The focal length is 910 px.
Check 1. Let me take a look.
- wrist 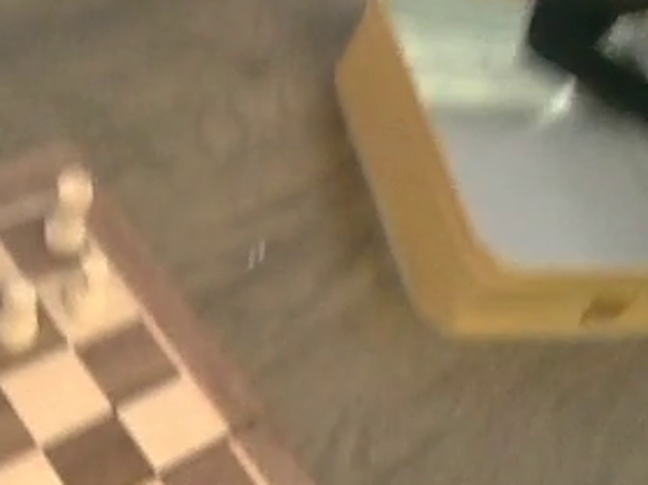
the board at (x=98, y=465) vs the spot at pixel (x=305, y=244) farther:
the spot at pixel (x=305, y=244)
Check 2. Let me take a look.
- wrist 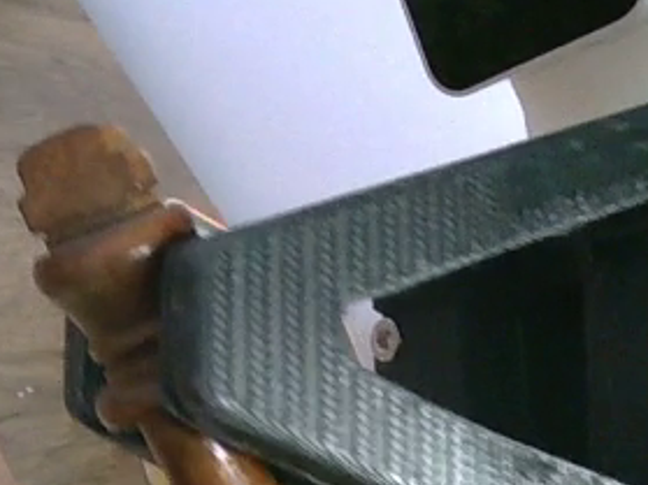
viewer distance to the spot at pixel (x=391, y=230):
8.5 cm
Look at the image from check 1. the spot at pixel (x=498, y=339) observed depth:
44.4 cm
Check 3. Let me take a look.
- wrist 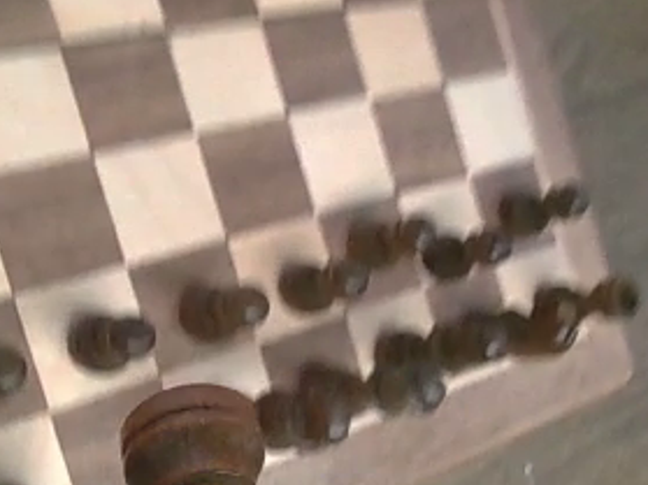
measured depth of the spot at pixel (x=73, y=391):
21.8 cm
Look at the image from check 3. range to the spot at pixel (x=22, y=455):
20.8 cm
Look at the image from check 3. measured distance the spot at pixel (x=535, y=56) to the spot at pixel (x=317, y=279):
13.1 cm
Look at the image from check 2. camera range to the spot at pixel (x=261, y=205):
79.6 cm
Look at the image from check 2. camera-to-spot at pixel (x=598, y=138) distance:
9.8 cm
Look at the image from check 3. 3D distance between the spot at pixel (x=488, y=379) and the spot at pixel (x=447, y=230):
4.9 cm
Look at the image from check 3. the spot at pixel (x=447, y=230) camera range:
29.4 cm
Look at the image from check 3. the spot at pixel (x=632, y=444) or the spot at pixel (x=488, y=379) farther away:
the spot at pixel (x=632, y=444)
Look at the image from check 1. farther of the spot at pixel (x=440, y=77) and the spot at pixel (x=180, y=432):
the spot at pixel (x=440, y=77)
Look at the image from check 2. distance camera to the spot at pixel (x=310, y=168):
78.0 cm
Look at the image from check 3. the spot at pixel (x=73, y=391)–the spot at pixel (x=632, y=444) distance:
23.4 cm
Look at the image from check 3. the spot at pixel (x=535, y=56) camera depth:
32.9 cm
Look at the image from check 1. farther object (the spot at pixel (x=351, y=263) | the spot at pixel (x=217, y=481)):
the spot at pixel (x=351, y=263)
